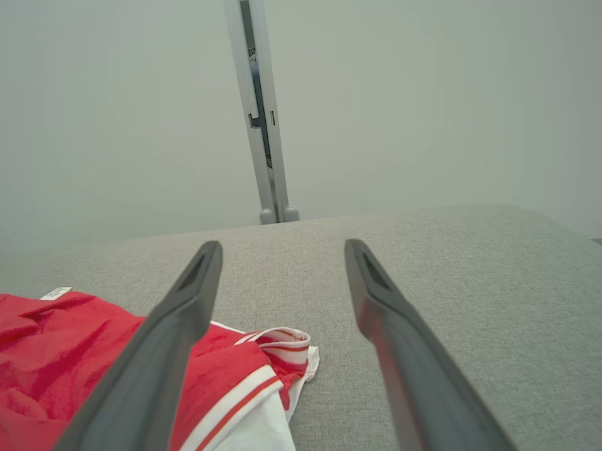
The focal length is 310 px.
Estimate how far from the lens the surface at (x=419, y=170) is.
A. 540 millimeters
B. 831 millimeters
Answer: B
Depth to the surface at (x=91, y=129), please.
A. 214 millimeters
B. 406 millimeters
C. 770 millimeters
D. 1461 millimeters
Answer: C
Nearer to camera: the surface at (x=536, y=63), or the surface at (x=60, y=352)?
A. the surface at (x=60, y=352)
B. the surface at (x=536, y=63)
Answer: A
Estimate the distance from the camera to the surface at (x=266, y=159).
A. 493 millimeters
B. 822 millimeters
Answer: B
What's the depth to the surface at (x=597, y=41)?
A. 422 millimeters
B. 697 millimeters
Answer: B
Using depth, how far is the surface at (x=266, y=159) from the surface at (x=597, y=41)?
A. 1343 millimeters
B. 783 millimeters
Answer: B
